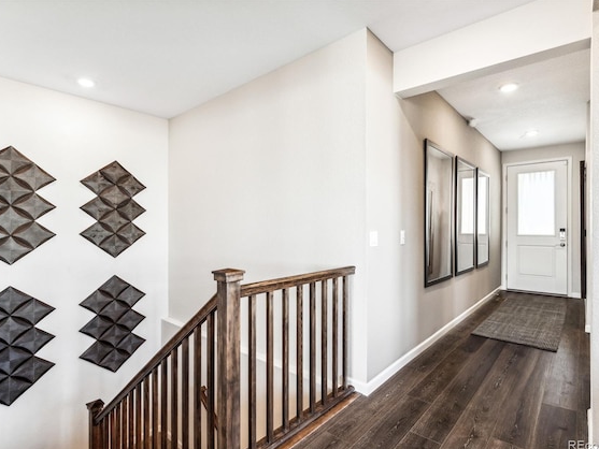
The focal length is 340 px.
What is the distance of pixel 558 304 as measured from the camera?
487 centimetres

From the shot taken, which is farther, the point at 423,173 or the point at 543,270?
the point at 543,270

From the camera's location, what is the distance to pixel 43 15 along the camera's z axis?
221 cm

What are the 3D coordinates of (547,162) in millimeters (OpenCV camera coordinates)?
(3940, -981, 5532)

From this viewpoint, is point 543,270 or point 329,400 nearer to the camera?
point 329,400

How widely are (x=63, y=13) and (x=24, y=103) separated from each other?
148 cm

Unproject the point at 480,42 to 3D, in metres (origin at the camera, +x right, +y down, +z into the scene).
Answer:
(1.19, -1.20, 2.29)

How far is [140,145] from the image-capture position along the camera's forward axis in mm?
4032

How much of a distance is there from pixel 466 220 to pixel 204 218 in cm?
308

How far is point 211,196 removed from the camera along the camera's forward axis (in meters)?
3.63

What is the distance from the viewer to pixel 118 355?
12.4ft

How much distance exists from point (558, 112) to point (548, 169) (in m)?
1.93

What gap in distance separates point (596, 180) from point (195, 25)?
2517mm

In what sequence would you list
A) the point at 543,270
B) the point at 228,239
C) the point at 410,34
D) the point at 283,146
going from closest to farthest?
the point at 410,34
the point at 283,146
the point at 228,239
the point at 543,270

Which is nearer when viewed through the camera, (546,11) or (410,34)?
(546,11)

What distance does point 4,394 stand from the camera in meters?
3.03

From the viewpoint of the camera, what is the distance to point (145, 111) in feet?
13.1

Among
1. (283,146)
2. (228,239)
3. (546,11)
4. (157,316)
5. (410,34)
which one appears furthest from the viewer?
(157,316)

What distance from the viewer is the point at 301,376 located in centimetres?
213

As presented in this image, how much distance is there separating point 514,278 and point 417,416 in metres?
4.74

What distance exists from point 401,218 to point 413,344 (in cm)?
111

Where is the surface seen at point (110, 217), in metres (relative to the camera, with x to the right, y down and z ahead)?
(-2.09, -0.08, 3.76)

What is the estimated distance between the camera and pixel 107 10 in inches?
85.1
